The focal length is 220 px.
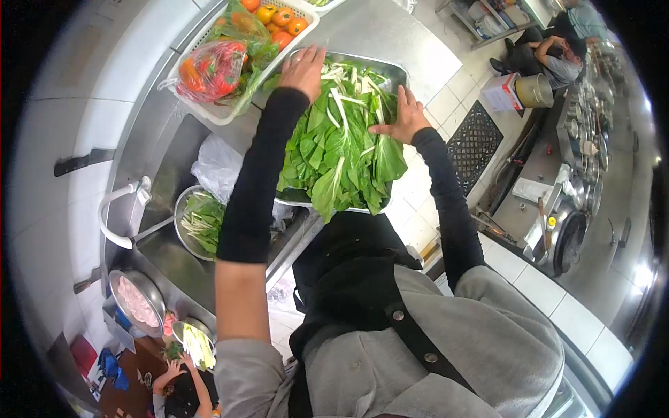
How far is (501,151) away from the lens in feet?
4.939

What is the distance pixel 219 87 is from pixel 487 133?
77.50 inches

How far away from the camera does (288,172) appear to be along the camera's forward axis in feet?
1.660

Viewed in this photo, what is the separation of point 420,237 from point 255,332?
5.177ft

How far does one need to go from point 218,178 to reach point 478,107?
1.936 m

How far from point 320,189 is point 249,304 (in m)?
0.320

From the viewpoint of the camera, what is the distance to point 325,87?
41.9 cm

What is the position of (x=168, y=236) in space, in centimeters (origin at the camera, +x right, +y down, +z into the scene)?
(-87.3, 11.2, 83.1)

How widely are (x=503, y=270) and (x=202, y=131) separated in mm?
1561

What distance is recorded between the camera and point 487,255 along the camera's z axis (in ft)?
3.348

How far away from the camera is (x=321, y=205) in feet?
1.669

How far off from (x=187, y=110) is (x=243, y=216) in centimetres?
47.8

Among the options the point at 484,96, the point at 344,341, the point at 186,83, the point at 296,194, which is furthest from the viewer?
the point at 484,96

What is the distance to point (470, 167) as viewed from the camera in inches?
59.69

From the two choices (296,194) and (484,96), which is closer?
(296,194)

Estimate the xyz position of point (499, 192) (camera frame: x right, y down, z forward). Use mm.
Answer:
(1333, -183, 1416)

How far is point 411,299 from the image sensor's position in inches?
10.58

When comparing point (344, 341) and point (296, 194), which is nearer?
point (344, 341)

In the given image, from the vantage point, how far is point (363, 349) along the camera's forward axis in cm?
20.7

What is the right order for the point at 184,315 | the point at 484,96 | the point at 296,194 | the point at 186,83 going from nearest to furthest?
1. the point at 186,83
2. the point at 296,194
3. the point at 184,315
4. the point at 484,96

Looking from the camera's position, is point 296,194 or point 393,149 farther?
point 296,194

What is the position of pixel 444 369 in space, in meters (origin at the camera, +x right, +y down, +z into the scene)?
(0.102, 0.152, 0.150)

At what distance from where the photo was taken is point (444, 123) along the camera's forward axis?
1.385 m
